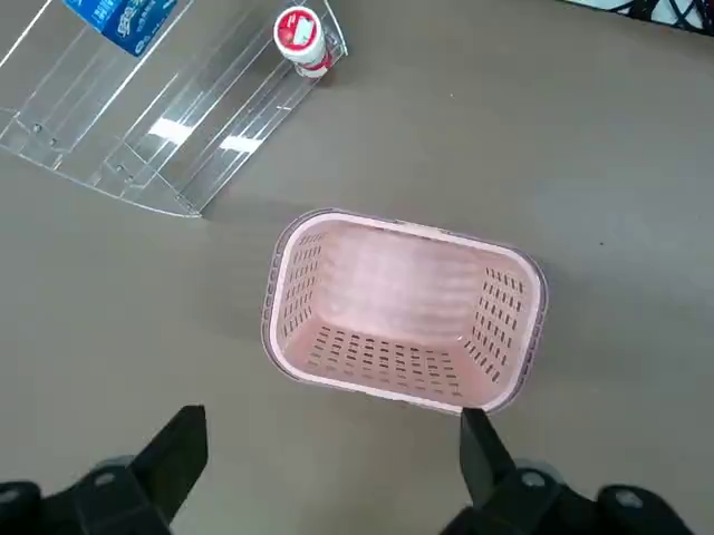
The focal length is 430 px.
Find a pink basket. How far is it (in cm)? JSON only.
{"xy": [379, 357], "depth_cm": 58.7}
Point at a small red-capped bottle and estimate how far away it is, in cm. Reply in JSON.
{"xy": [299, 36], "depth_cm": 48.3}
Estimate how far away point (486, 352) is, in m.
0.559
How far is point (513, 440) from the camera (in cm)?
67.7
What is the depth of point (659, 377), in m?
0.651
